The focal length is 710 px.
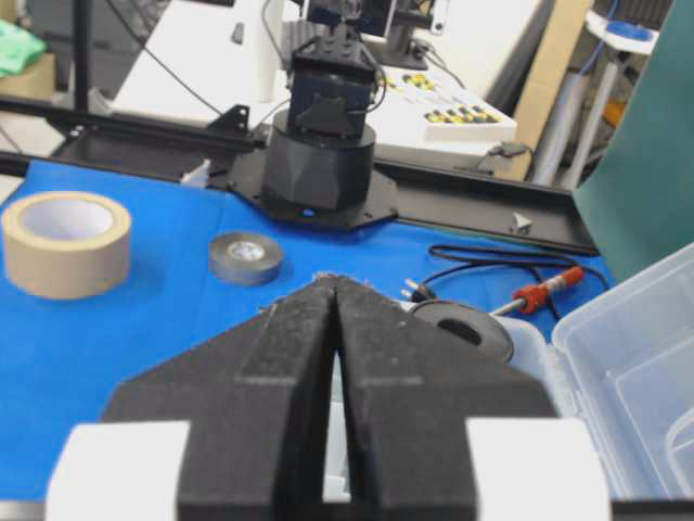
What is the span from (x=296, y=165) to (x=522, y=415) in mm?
686

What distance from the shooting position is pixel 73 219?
25.95 inches

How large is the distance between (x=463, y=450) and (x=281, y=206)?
706mm

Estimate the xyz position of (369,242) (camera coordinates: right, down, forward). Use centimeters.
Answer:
(2.9, -3.0, 75.4)

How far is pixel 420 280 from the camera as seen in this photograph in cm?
69.8

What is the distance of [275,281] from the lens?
675 millimetres

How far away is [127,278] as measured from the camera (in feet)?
2.167

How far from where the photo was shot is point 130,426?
7.9 centimetres

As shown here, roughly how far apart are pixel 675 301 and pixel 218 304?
37.5 cm

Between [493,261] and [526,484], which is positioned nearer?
[526,484]

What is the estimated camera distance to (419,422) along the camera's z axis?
0.082 meters

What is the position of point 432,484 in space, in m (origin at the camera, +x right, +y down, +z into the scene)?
(0.010, 0.024, 0.078)

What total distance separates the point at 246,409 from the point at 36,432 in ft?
1.536

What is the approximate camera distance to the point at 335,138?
2.478 ft

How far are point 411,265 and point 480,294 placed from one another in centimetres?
7.8

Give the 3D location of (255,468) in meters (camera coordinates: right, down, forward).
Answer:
(-0.010, 0.022, 0.077)

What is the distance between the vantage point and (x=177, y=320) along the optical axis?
2.007 ft

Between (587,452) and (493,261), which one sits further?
(493,261)

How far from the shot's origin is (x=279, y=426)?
0.268ft

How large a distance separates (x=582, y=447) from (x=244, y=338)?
0.053 metres

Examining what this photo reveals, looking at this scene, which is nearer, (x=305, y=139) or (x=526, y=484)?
(x=526, y=484)
